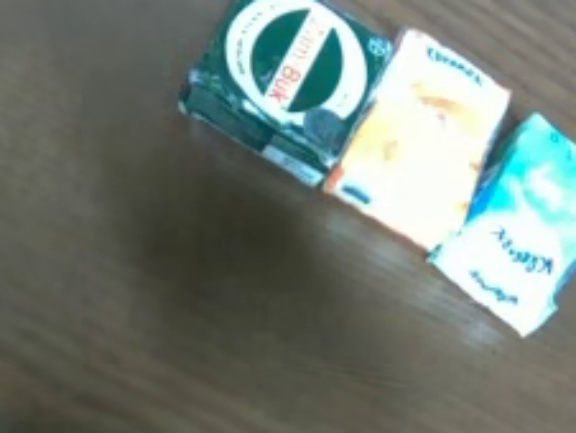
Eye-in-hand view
is the green packet seen at x=286, y=70 thinner than 8 cm across
A. Yes
B. No
A
